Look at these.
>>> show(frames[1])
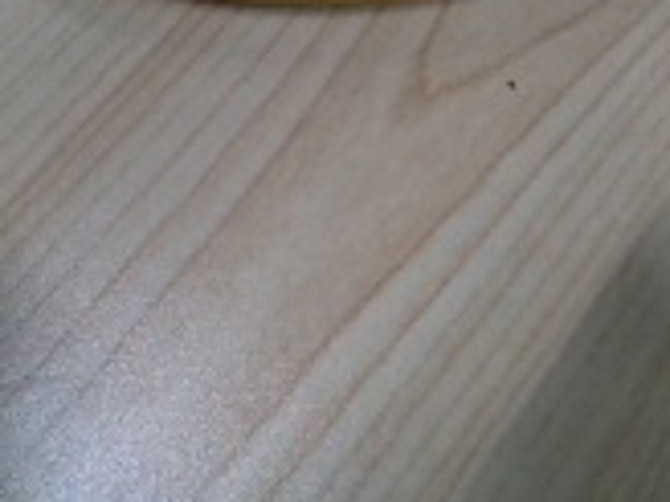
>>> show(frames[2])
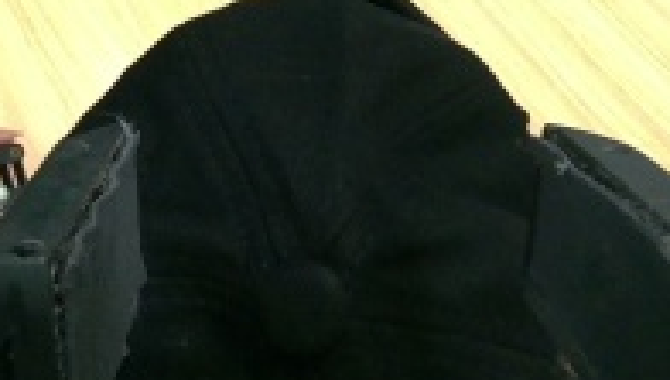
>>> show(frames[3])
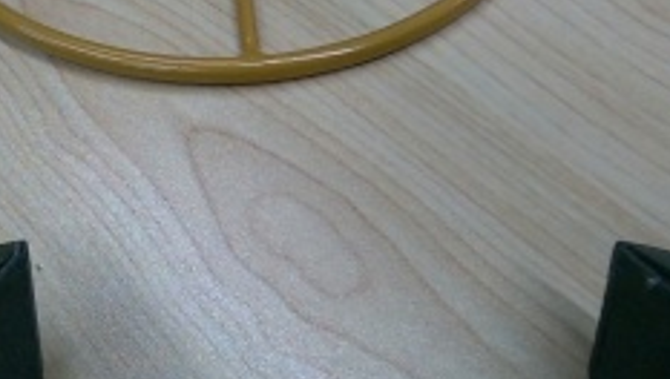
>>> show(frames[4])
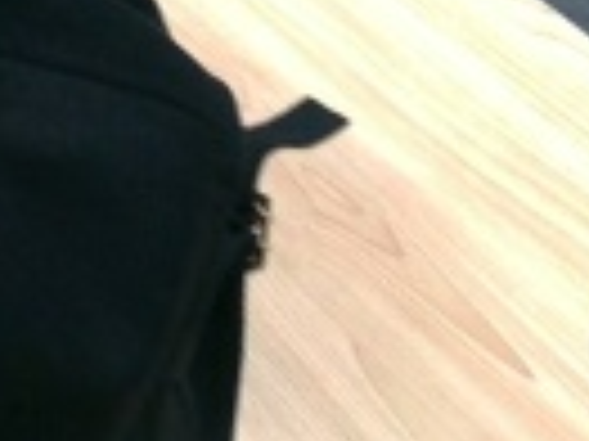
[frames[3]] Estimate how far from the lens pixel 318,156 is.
Roughly 11.8cm from the viewpoint.
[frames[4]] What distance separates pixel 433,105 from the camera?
Depth: 51.1cm.
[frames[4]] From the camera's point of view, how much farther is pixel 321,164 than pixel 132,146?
29.0cm.
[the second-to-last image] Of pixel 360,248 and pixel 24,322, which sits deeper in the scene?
It would be pixel 360,248.
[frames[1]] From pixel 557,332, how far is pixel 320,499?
Just about 3.2cm.
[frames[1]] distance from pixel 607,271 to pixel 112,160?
Just about 6.0cm.
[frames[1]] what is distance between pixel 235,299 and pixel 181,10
About 4.1cm, straight-line.
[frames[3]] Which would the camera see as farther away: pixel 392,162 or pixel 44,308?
Pixel 392,162 sits farther back.
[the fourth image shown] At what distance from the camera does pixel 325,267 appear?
I'd say 44.5cm.
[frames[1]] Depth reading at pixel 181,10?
Approximately 11.5cm.
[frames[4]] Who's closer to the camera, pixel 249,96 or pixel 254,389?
Closer: pixel 254,389
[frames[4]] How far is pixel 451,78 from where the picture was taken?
The camera is 52.4cm from pixel 451,78.
